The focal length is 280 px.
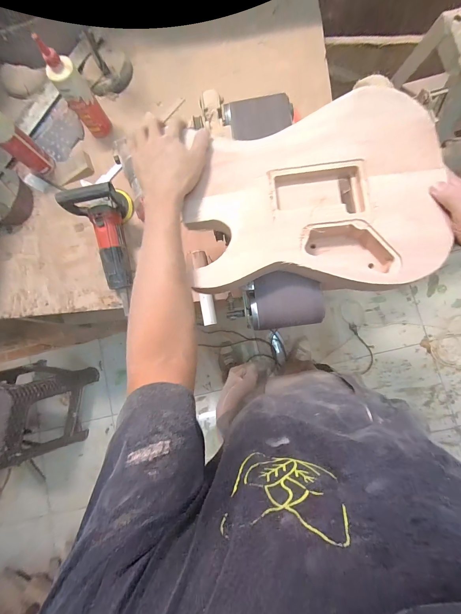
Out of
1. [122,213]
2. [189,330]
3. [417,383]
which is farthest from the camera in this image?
[417,383]

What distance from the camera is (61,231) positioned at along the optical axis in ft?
2.522

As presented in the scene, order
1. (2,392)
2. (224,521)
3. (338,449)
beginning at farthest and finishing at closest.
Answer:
(2,392)
(338,449)
(224,521)

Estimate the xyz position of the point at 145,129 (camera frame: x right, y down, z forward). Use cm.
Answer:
(-12.9, -26.7, 41.5)

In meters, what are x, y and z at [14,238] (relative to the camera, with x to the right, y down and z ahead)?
(-0.615, -0.196, 0.783)

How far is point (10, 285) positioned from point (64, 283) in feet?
0.543

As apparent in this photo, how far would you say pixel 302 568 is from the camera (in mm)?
154

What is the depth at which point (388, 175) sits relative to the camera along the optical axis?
0.391 metres

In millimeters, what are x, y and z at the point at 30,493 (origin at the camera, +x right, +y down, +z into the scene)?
(-1000, 934, 1376)

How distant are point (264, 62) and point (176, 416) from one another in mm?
948

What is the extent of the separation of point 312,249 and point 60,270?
0.677 m

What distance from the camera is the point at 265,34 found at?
2.532 ft

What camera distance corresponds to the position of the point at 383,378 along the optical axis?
1.318m

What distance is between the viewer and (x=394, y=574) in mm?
152

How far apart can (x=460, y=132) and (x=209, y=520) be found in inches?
71.65

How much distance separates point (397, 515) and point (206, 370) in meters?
1.192

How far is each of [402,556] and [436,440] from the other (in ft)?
4.886

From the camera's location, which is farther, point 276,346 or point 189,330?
point 276,346

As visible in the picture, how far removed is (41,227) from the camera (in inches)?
30.77

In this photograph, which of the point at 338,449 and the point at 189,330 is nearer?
the point at 338,449

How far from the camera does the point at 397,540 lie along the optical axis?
174 millimetres

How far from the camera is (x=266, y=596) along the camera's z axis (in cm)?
14.3

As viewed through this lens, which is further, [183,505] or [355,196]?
[355,196]
